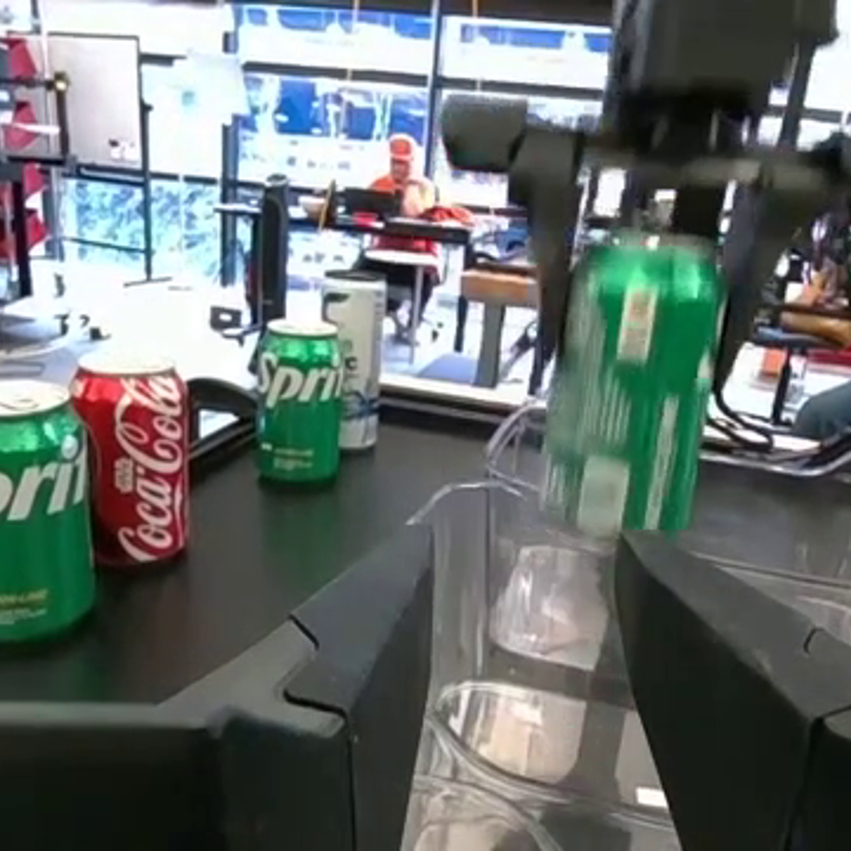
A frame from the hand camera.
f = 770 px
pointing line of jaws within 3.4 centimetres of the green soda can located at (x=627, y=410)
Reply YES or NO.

NO

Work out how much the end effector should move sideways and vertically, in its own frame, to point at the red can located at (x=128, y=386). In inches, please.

left by 8.3 inches, then down by 2.9 inches

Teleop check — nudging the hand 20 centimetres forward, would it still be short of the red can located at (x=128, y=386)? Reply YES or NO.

YES

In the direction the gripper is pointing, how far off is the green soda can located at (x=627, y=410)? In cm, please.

19.4 centimetres

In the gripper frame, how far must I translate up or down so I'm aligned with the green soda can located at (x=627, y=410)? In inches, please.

down by 1.6 inches

